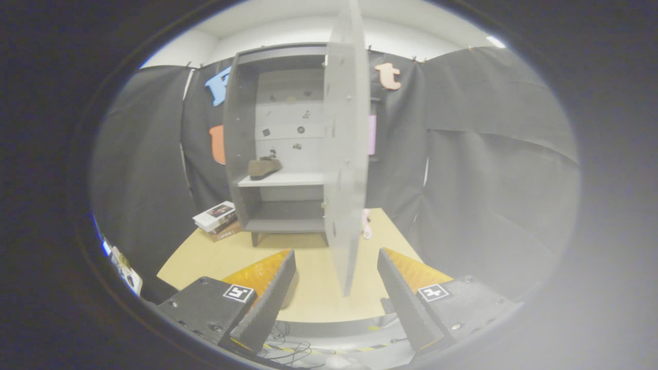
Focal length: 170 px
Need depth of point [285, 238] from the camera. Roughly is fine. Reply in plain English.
The distance between the lens and point [285, 238] is 72 centimetres.
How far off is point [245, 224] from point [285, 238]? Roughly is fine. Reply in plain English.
In the real scene, point [285, 238] and point [245, 224] are separated by 21 centimetres, point to point.
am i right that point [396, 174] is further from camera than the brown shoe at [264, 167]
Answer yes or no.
yes
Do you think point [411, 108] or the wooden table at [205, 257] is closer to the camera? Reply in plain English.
Comparing how far point [411, 108] and the wooden table at [205, 257] are from the camera, the nearer is the wooden table at [205, 257].
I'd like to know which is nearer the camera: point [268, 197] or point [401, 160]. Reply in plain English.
Depth-wise, of point [268, 197] and point [401, 160], the nearer is point [268, 197].
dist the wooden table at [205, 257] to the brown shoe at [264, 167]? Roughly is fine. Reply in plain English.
Taking depth into account, the wooden table at [205, 257] and the brown shoe at [264, 167] are 54 centimetres apart.
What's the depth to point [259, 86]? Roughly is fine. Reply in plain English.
The depth at point [259, 86] is 62 centimetres.
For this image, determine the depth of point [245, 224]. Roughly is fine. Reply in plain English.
Point [245, 224] is at a depth of 60 centimetres.
